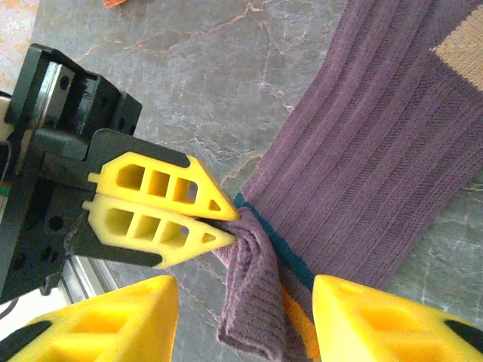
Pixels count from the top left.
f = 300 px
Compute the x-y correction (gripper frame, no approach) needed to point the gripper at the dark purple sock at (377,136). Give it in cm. Go 5.9 centimeters to the right and 3.2 centimeters up.
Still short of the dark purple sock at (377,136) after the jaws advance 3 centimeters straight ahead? yes
